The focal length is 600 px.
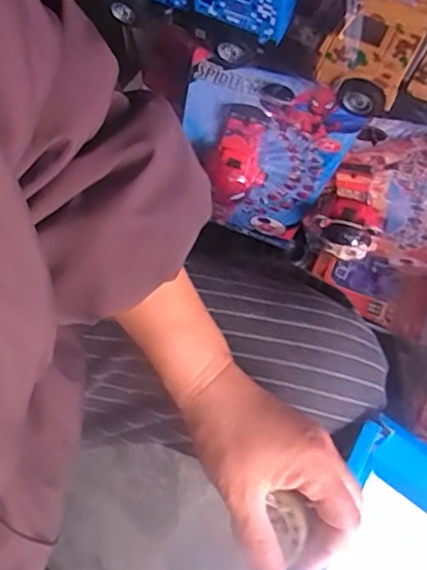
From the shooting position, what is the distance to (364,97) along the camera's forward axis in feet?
1.263

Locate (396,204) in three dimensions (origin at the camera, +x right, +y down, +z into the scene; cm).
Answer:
(16.6, -7.6, 56.9)

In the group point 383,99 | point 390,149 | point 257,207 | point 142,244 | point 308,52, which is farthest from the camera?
point 257,207

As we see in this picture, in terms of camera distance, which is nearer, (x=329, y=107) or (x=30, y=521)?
(x=30, y=521)

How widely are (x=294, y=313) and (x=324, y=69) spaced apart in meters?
0.171

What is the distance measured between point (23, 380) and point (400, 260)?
0.485 m

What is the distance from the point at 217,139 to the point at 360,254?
0.576 feet

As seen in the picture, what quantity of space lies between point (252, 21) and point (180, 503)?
0.665m

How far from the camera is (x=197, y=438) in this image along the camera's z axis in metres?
0.372

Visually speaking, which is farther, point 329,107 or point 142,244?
point 329,107

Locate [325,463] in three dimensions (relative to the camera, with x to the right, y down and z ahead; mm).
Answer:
(61, 98, 369)

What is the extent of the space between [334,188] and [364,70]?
207mm

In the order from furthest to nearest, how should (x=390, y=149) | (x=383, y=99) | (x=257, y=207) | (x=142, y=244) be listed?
(x=257, y=207), (x=390, y=149), (x=383, y=99), (x=142, y=244)

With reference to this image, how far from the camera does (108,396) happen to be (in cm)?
46.0

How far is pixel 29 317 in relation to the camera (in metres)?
0.271

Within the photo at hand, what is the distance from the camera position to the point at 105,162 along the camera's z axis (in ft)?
1.070

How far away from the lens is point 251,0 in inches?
13.79

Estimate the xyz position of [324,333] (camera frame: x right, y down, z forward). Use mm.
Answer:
(76, 31, 443)

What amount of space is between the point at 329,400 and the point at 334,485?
8.0 centimetres

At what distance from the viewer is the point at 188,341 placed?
37.0cm

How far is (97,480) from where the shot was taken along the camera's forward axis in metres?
0.853

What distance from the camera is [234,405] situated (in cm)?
36.9
